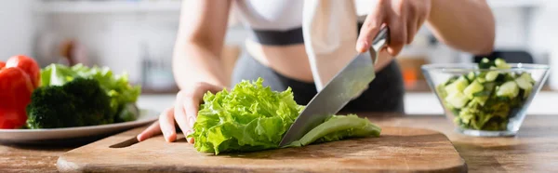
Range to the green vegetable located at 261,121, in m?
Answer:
Close to 1.19 m.
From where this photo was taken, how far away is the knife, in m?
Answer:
Roughly 1.31 m.
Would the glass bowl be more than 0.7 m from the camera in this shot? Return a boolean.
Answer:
true
